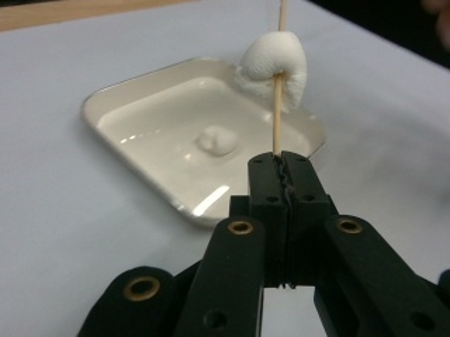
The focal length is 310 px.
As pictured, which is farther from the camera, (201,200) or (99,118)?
(99,118)

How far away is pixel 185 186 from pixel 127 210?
4.0cm

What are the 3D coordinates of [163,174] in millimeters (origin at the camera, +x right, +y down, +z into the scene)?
(-42, 4, 217)

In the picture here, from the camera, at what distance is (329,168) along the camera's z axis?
0.252m

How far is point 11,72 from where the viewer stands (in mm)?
268

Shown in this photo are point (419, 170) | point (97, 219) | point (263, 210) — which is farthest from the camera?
point (419, 170)

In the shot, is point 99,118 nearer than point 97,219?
No

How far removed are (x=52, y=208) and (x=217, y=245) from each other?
0.516ft

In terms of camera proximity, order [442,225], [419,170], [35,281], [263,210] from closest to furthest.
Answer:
[263,210] < [35,281] < [442,225] < [419,170]

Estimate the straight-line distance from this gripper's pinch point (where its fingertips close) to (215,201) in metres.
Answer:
0.099

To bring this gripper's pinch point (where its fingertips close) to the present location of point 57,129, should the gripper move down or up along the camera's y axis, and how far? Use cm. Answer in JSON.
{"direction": "up", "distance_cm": 3.6}

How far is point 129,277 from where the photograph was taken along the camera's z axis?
0.062m

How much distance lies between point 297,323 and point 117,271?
102mm

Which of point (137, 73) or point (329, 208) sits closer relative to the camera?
point (329, 208)

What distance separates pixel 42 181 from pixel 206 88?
0.160m

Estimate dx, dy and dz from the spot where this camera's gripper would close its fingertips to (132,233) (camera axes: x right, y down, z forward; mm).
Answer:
(-72, 31, 73)

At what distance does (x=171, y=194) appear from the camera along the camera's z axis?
20.7 centimetres

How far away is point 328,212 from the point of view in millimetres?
79

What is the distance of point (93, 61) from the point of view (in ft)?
0.980

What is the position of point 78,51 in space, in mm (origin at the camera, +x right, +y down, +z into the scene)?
(-142, -114, 306)

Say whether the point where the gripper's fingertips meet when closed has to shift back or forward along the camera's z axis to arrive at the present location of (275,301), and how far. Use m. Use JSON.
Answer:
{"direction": "forward", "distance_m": 0.057}

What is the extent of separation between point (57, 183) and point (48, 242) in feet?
0.138

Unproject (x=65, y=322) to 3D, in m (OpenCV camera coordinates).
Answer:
(-0.075, 0.073, 0.149)

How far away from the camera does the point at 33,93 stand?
10.03 inches

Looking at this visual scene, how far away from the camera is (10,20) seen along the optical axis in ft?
1.169

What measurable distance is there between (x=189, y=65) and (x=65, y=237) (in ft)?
0.615

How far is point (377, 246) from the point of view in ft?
0.209
